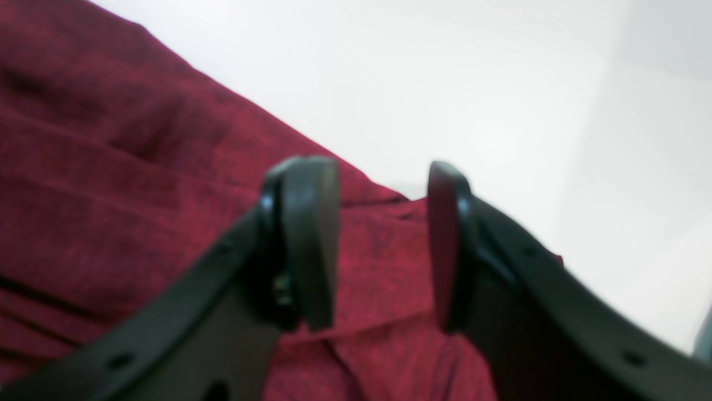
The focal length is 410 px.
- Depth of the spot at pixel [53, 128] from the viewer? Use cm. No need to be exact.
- 17 centimetres
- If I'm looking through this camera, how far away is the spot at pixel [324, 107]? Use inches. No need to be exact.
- 8 inches
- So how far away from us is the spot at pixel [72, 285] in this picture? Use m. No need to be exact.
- 0.17 metres
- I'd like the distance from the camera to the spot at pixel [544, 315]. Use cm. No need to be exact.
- 6 centimetres
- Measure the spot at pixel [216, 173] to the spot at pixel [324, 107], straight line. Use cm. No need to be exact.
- 6 centimetres
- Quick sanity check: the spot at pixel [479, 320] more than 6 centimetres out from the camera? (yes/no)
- yes
